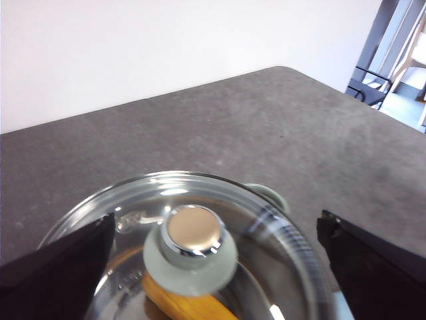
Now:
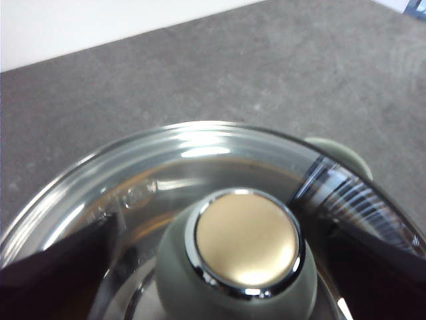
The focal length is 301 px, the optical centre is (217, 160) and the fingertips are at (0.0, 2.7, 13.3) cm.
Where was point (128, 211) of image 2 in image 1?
[119, 234]
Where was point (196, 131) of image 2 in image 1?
[170, 177]
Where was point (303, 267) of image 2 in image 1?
[224, 243]
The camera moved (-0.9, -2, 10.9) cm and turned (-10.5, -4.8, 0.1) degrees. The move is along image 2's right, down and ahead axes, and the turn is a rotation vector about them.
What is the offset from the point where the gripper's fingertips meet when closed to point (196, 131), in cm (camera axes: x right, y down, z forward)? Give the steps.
Same point in image 1: (170, 177)
Lens distortion: small
Corrected for the turn = (170, 177) rotated by (10.5, 4.8, -0.1) degrees = (195, 122)
Disparity in y = 122 - 131 = -9 px, too small to triangulate
Depth by eye ≈ 22.6 cm
Right of the camera = (x - centre x) · depth / focal length = (196 - 217) · 22.6 / 301 = -1.6 cm
Down from the camera = (y - centre y) · depth / focal length = (131 - 160) · 22.6 / 301 = -2.2 cm
Offset = (right, down, depth) - fingertips = (-1.6, -2.2, 22.6) - (0.0, 2.7, 13.3) = (-1.6, -4.9, 9.3) cm
Would closing now pinch that exact spot? no
